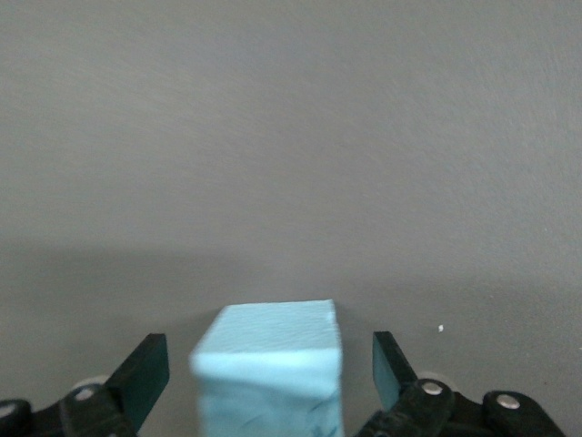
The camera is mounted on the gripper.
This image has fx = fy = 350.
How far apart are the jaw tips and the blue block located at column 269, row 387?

29mm from the fingertips.

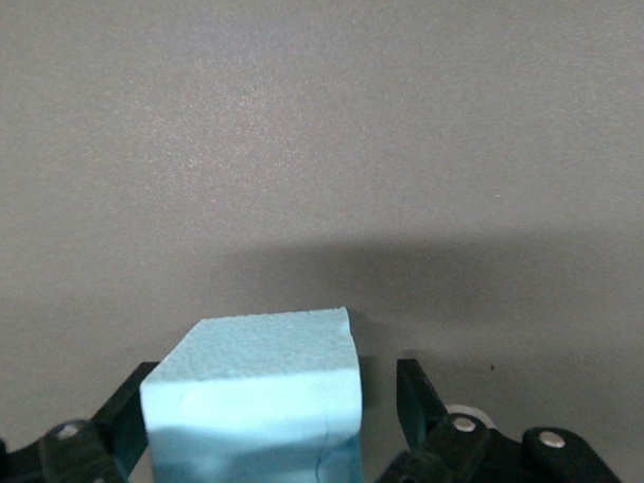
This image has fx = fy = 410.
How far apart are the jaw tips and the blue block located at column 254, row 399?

65mm from the fingertips.

